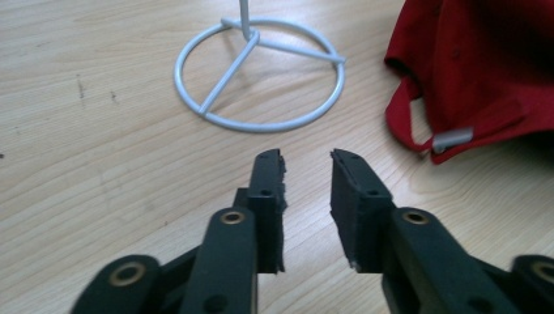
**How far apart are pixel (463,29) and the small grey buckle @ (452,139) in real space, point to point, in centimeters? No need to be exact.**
7 centimeters

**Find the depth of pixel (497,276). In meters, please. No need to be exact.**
0.06 meters

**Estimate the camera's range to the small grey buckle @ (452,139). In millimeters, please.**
181 millimeters

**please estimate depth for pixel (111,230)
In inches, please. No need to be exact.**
6 inches

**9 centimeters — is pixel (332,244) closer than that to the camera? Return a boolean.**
false

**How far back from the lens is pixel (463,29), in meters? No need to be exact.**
0.18 meters

